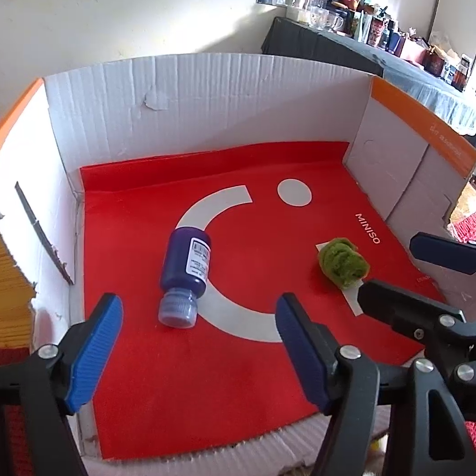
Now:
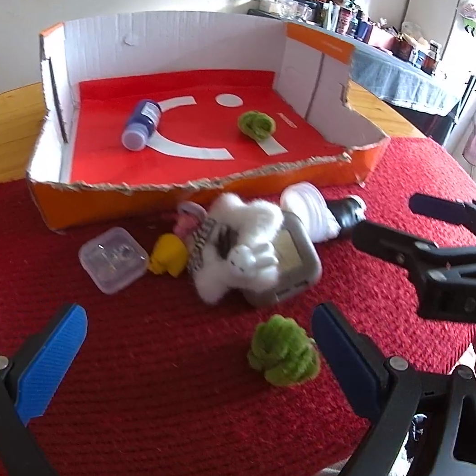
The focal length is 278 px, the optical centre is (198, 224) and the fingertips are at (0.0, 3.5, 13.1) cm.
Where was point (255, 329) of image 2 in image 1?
out of view
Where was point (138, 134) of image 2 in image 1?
[182, 309]
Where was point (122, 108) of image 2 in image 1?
[148, 214]
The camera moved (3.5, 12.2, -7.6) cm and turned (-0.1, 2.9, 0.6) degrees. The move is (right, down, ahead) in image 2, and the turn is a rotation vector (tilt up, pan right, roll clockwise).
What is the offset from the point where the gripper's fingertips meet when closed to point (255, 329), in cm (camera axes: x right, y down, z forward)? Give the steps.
In image 1: out of view, so can't triangulate
Estimated depth: about 12.9 cm
Right of the camera: about 2.9 cm
Down from the camera: about 5.2 cm
From the fingertips = (right, down, depth) - fingertips = (2.9, 5.2, 12.9) - (0.0, 3.5, 13.1) = (2.9, 1.7, -0.2) cm
Between the fingers? maybe
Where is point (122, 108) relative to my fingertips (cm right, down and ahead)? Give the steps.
In image 1: (148, 214)
Lens distortion: too large to triangulate
Estimated depth: about 28.2 cm
Right of the camera: about -8.4 cm
Down from the camera: about -12.8 cm
From the fingertips = (right, down, depth) - fingertips = (-8.4, -12.8, 28.2) - (0.0, 3.5, 13.1) = (-8.4, -16.3, 15.1) cm
Between the fingers? no
